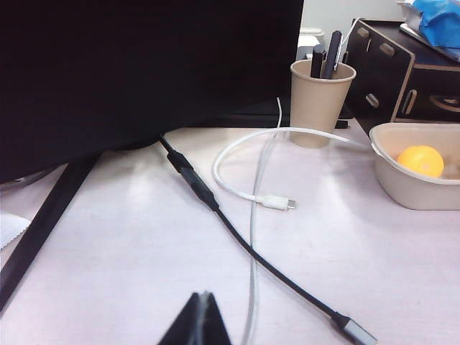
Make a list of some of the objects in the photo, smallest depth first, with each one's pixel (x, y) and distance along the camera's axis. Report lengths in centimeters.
- black cable: [351, 329], 21.5 cm
- black monitor: [78, 80], 26.8 cm
- white tissue: [11, 226], 29.1 cm
- beige plastic bowl: [410, 189], 30.7 cm
- white USB cable: [280, 203], 31.7 cm
- black pen: [318, 52], 33.2 cm
- orange ball: [426, 160], 33.4 cm
- beige paper cup: [317, 103], 37.8 cm
- black pen: [336, 39], 39.6 cm

